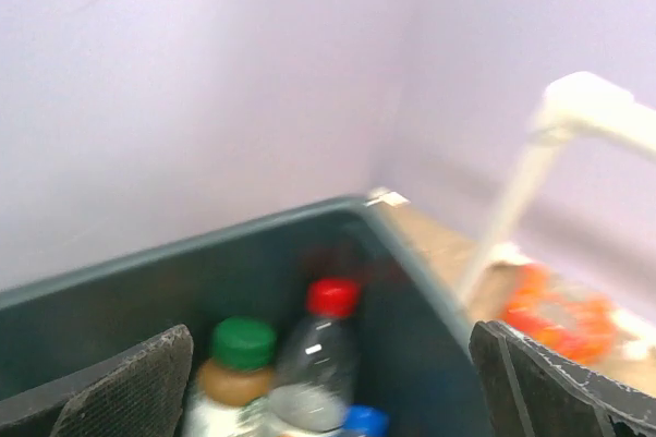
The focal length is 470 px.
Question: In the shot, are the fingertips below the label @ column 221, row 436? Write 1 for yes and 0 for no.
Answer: 0

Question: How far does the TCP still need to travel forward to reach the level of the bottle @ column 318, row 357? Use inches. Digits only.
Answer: 3.5

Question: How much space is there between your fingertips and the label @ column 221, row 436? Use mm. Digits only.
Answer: 210

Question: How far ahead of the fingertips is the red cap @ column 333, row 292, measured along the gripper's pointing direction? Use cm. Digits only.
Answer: 11.9

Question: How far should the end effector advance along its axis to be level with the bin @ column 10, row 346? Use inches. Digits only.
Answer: 1.9

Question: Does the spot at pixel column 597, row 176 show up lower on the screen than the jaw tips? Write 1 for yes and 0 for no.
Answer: 0

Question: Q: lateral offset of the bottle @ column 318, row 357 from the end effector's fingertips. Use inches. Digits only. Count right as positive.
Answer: -1.0

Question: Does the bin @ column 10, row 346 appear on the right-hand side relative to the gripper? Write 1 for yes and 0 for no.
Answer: 0

